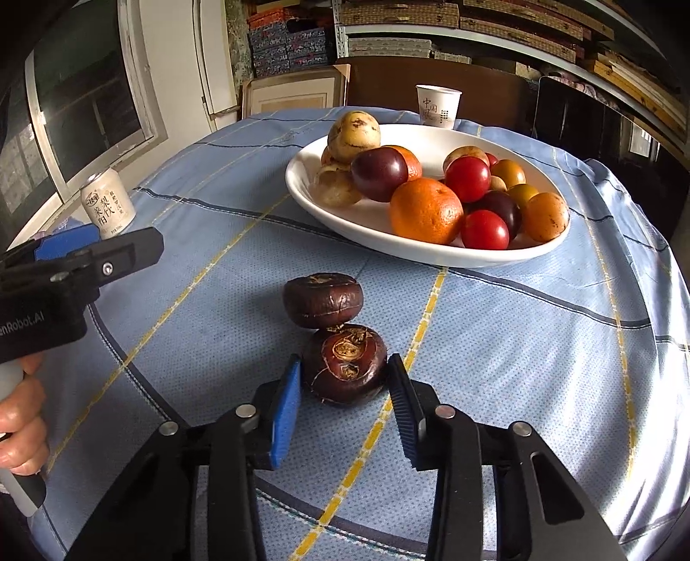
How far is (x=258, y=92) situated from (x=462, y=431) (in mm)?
1645

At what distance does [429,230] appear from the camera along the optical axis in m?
0.143

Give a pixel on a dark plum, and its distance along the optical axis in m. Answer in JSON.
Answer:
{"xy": [378, 173], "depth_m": 0.158}

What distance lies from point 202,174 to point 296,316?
0.324 meters

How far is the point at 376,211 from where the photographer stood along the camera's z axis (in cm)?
20.0

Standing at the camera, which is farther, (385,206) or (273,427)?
(385,206)

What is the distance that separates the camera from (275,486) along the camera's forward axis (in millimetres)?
94

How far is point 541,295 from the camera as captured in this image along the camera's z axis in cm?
15.0

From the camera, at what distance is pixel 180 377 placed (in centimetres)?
12.9

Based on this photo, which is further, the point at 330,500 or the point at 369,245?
the point at 369,245

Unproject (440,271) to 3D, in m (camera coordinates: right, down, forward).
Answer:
(0.062, -0.016, 0.169)

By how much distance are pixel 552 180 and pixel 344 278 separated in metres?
0.359

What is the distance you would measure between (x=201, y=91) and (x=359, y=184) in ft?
4.951

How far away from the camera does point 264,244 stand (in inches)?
7.71

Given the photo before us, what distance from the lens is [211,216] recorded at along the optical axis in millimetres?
235

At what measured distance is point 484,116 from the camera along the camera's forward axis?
0.845 metres

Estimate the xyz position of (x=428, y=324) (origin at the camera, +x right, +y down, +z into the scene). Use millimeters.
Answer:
(46, 17, 144)

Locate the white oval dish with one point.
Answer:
(327, 212)

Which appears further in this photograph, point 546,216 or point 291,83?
point 291,83
